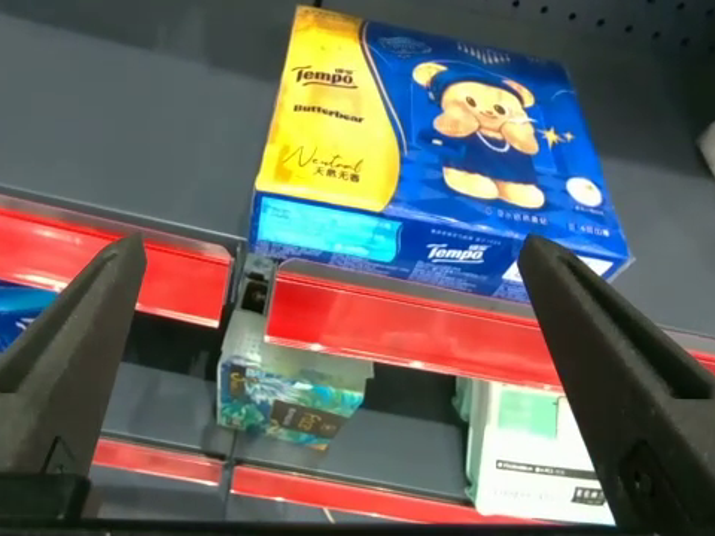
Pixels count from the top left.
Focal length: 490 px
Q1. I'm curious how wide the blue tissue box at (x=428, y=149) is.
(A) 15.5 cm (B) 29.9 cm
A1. A

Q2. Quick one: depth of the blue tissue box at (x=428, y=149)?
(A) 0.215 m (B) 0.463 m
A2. A

